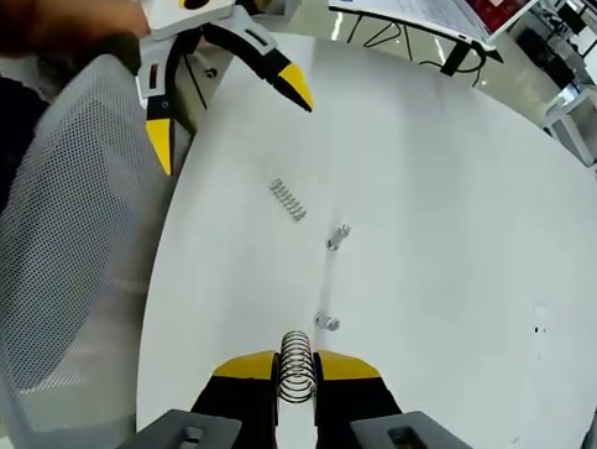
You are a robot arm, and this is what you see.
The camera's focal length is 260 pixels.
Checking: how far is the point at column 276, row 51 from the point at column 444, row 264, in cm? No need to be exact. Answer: Roughly 31 cm.
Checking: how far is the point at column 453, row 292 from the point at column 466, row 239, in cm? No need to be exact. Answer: Roughly 8 cm.
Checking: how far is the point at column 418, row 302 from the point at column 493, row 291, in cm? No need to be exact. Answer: Roughly 14 cm.
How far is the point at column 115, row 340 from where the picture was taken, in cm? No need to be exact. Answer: 23 cm.
